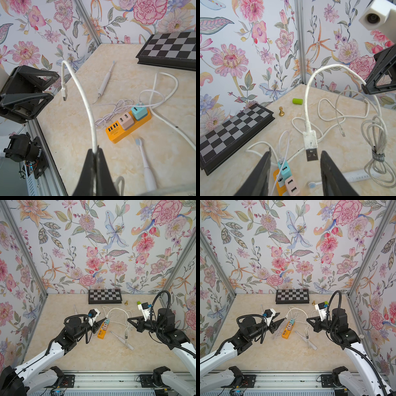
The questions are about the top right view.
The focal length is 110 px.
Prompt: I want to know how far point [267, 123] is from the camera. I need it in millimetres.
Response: 543 millimetres

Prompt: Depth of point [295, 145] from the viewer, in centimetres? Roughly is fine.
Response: 44 centimetres

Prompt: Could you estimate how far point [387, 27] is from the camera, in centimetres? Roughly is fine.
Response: 17 centimetres

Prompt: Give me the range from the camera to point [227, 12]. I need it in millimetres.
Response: 432 millimetres

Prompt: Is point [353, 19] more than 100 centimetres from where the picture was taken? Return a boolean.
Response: False

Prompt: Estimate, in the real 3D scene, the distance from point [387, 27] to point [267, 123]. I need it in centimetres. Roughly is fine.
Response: 52 centimetres

